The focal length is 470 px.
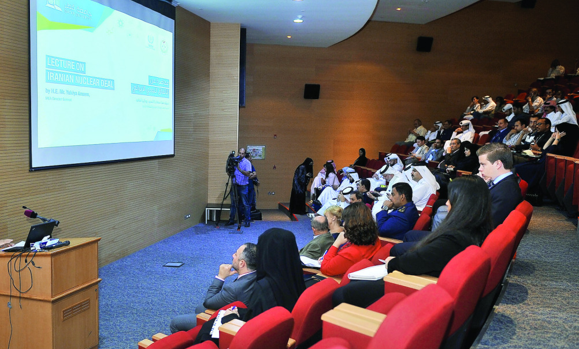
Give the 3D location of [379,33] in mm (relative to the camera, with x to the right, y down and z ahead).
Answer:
(2395, -3757, 12626)

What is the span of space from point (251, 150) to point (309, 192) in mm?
1889

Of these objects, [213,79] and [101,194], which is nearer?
[101,194]

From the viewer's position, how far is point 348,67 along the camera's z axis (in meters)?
12.5

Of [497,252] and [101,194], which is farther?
[101,194]

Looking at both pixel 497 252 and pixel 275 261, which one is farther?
pixel 275 261

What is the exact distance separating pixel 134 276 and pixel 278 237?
136 inches

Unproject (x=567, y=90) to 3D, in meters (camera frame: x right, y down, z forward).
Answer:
(6.38, -1.94, 11.02)

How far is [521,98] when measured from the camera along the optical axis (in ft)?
37.9

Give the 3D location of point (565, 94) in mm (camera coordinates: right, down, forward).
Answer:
(6207, -1802, 10773)

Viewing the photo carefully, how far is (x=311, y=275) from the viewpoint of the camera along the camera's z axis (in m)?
3.78

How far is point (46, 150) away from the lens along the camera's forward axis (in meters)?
4.68

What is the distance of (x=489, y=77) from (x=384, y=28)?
3.36m

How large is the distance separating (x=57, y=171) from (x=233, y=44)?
4.97 metres

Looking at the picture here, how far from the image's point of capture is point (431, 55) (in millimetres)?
12962

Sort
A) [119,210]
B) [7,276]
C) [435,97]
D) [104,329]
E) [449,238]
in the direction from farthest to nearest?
[435,97] → [119,210] → [104,329] → [7,276] → [449,238]

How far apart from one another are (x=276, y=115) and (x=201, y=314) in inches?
375

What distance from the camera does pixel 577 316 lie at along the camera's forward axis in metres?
2.20

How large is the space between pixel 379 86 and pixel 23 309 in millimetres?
10956

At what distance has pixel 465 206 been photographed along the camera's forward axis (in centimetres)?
239

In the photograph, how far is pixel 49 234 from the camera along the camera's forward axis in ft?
11.4

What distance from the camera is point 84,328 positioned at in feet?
11.4

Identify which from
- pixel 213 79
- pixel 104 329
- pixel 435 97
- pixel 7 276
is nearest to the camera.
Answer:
pixel 7 276
